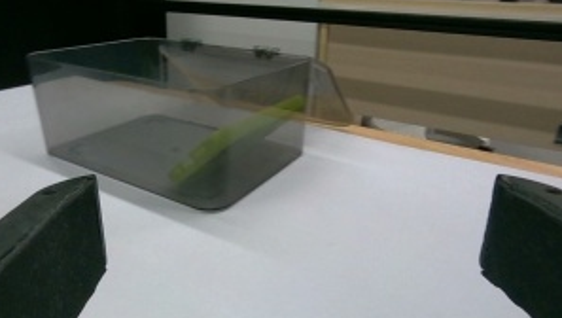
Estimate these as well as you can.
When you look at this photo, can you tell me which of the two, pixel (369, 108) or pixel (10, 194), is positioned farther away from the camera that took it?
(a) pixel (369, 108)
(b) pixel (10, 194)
(a)
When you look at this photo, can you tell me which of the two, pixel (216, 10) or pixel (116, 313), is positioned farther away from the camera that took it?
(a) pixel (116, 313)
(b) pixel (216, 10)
(b)
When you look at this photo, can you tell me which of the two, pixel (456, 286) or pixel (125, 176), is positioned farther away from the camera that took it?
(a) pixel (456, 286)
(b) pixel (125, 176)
(b)
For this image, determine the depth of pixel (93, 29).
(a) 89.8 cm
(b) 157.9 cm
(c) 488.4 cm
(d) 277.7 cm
(b)
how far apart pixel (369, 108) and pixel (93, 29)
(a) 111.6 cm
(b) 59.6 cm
(a)
